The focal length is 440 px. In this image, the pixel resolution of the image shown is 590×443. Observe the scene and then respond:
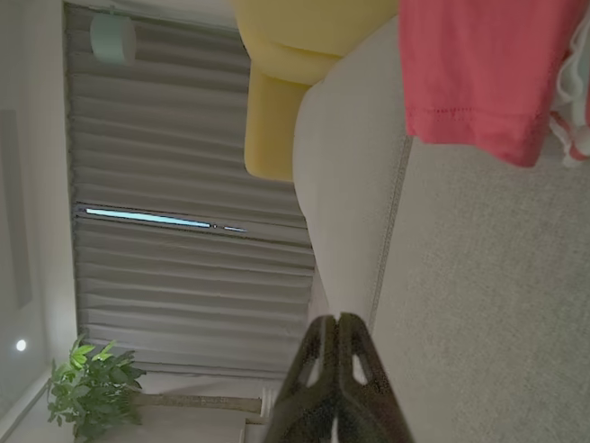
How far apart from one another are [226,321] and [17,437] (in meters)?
1.780

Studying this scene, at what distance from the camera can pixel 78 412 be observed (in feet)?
10.416

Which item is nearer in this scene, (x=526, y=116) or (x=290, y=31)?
(x=526, y=116)

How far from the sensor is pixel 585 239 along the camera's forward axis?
0.153m

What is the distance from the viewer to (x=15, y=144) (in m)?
3.460

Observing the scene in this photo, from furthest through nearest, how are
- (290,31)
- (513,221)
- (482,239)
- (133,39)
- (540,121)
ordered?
(133,39)
(290,31)
(482,239)
(513,221)
(540,121)

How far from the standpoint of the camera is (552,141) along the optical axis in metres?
0.183

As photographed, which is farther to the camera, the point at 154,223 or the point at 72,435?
the point at 154,223

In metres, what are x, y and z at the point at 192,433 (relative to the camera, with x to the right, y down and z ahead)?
(-0.820, 1.666, 3.353)

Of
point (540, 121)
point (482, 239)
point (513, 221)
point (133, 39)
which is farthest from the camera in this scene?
point (133, 39)

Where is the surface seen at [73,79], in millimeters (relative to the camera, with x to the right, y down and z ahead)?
(-1630, -1028, 3593)

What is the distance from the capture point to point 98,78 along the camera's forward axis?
3.592 m

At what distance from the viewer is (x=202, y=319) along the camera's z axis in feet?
13.225

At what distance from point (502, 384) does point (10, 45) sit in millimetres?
3943

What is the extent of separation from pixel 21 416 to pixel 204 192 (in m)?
2.238

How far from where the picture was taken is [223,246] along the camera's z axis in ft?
12.774

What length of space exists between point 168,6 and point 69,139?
1.362 m

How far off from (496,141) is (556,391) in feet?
0.328

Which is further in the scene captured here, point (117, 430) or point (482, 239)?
point (117, 430)

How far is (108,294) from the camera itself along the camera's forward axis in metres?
3.960

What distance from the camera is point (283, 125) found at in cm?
279.7

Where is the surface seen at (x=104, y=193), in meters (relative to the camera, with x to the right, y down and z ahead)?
(-1.523, -0.212, 3.775)

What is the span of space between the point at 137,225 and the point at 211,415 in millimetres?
1690
